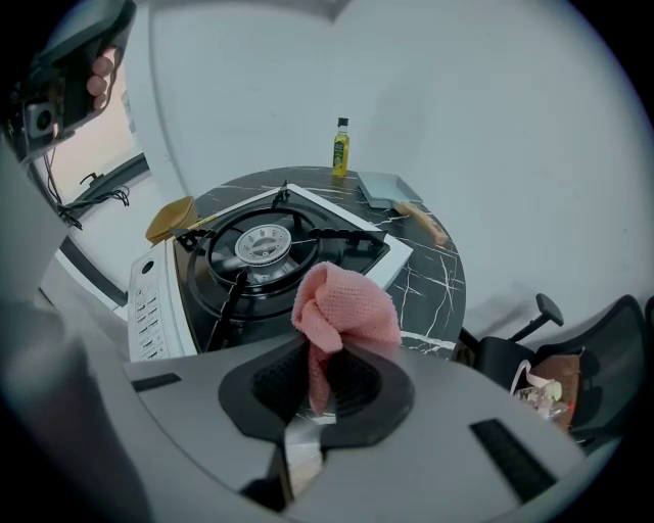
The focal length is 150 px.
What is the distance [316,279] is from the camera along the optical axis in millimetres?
100

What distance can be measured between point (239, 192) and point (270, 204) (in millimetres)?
328

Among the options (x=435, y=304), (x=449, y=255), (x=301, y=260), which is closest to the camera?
(x=301, y=260)

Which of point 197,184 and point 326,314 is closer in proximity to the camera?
point 326,314

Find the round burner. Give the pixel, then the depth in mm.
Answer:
(263, 242), 186 mm

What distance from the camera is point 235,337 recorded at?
0.102m

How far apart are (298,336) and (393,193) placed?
523 millimetres

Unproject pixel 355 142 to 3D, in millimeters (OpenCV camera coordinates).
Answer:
(172, -663, 754)

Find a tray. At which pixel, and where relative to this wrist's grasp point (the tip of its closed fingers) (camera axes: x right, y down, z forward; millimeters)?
(384, 187), offset (216, -301, 387)

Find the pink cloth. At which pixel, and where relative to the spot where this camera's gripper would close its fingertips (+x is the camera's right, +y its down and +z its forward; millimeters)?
[345,304], offset (20, -24, -15)

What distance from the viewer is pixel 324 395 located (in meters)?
0.089

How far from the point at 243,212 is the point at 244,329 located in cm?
16.2

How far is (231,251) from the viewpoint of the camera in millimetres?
166

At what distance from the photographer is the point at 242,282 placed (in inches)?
4.79

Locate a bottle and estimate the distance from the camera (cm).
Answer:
[341, 146], 47.1 cm

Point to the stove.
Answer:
(152, 306)

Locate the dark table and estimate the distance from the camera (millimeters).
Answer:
(429, 275), 255 millimeters

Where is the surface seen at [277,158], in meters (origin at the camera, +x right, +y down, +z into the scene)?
(-0.280, -0.584, 0.795)

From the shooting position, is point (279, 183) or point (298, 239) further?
point (279, 183)

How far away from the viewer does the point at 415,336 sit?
18.3 cm

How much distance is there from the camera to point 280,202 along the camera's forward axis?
0.759 ft

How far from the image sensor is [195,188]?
1.999 ft

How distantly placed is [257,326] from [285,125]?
3.274ft
